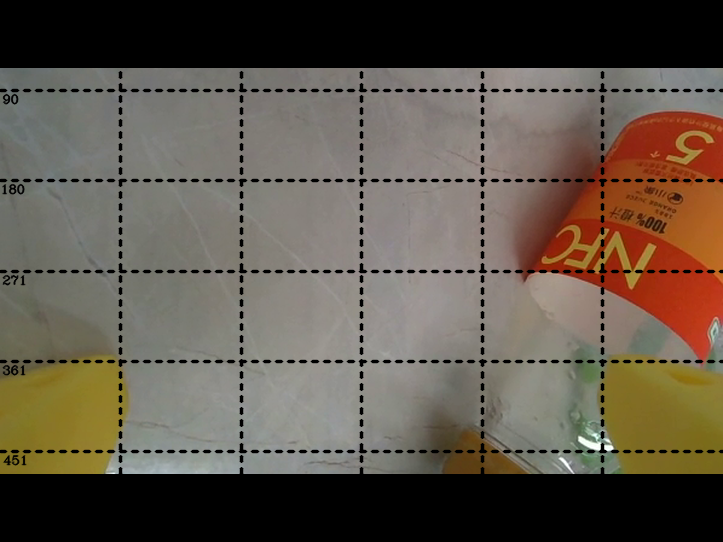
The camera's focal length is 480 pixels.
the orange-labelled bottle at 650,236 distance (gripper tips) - 11 centimetres
